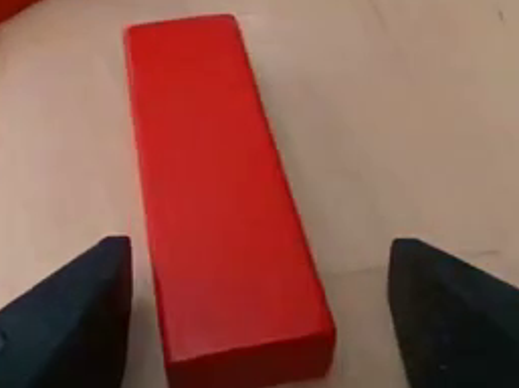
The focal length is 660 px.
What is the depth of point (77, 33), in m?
0.161
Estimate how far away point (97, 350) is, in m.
0.084
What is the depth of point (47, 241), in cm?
12.0
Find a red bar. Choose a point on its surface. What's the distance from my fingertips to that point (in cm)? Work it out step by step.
Where the fingertips would meet: at (261, 278), depth ≈ 11.0 cm
Red bar: at (247, 326), depth ≈ 9.1 cm
Forward = object depth − fingertip depth = 9.1 − 11.0 = -1.9 cm
Right of the fingertips ≈ -0.4 cm
Down from the fingertips ≈ 0.3 cm
Total distance = √(forward² + right² + down²) = √((-1.9)² + (-0.4)² + 0.3²) = 2.0 cm
